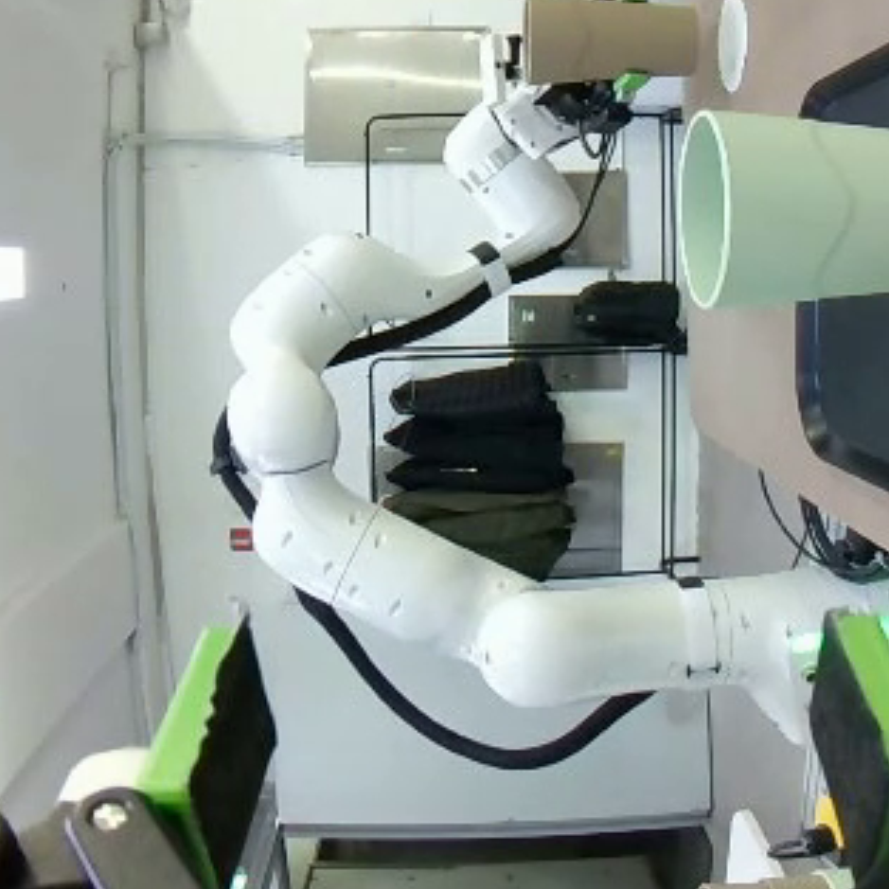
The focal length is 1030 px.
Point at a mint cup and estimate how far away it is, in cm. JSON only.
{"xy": [802, 208], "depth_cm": 39.9}
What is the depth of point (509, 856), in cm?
495.4
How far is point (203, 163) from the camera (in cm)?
448.7
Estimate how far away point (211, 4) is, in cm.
441.8
